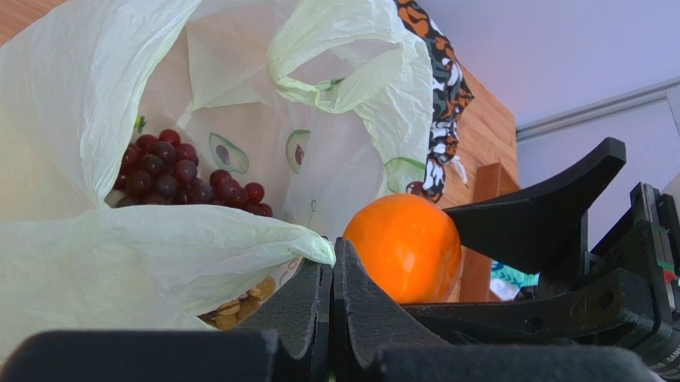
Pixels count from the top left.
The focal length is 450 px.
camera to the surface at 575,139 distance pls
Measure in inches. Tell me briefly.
The camera depth at the surface at 575,139 is 40.1 inches.
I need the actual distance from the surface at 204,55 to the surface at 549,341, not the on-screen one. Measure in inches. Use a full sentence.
In the real scene, the surface at 204,55 and the surface at 549,341 are separated by 16.2 inches, point to point.
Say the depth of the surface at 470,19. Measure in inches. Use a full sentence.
The surface at 470,19 appears at a camera distance of 32.0 inches.
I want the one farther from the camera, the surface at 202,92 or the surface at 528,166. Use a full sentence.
From the camera's viewpoint, the farther of the surface at 202,92 and the surface at 528,166 is the surface at 528,166.
